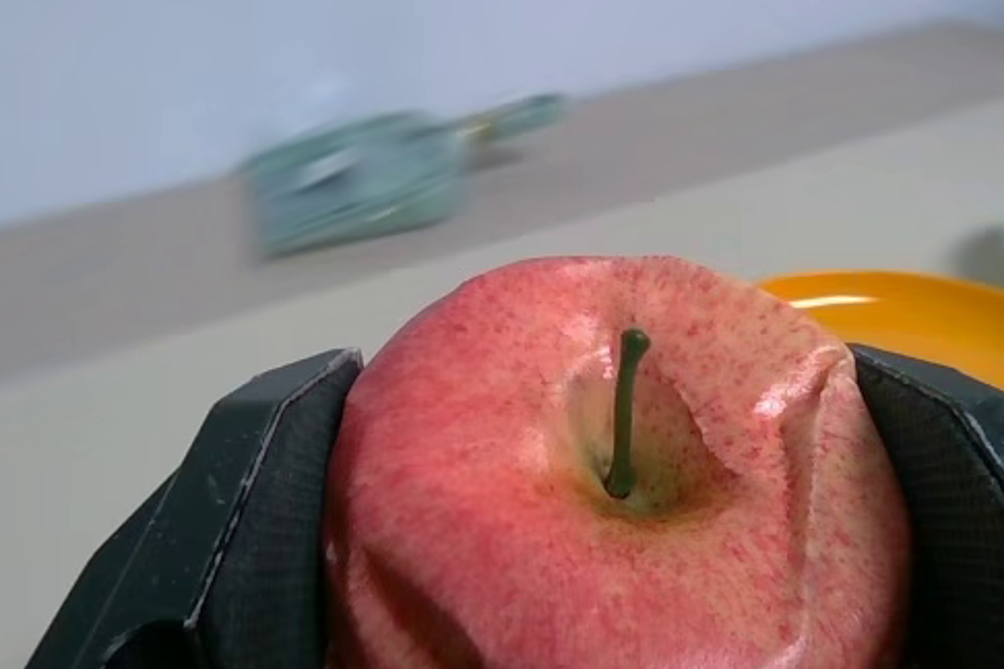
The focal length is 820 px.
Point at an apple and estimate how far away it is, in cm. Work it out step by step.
Position in the image: (616, 519)
Endpoints: (325, 526), (907, 526)
Span in the image = 907 - 325 = 582 px
True span ~ 5.6 cm
Distance = focal length * true span / span in the image = 820 * 5.6 / 582 = 7.9 cm
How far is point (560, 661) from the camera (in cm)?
6.3
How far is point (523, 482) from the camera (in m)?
0.076
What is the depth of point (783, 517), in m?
0.075
